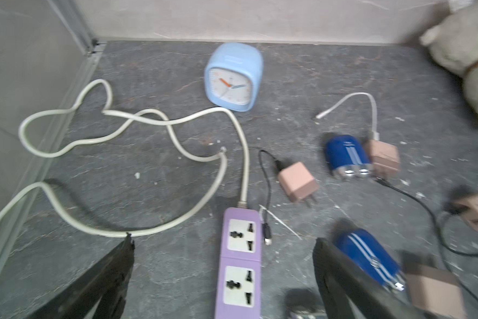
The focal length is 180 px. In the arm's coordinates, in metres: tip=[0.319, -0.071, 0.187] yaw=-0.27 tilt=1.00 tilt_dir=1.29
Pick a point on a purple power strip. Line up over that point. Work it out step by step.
Purple power strip: pixel (241, 263)
Going straight down, the gripper lands at: (221, 257)
Offset right in the image ≈ 0.023 m
Offset up in the image ≈ -0.006 m
Image right, in the arm's axes = (cos(yaw), sin(yaw)) = (cos(-0.27), sin(-0.27)) = (0.964, -0.267)
Image up, in the arm's axes = (-sin(yaw), cos(yaw)) = (0.267, 0.964)
Move = offset right * image right + offset up * image up = 0.023 * (0.964, -0.267) + (-0.006) * (0.267, 0.964) = (0.021, -0.012) m
Goal = tip + move = (0.319, -0.071) + (0.021, -0.012) = (0.340, -0.083) m
Length of the move = sqrt(0.021^2 + (-0.012)^2) = 0.024 m
Lined up before moving (within 0.02 m)? 0.024 >= 0.02, so no
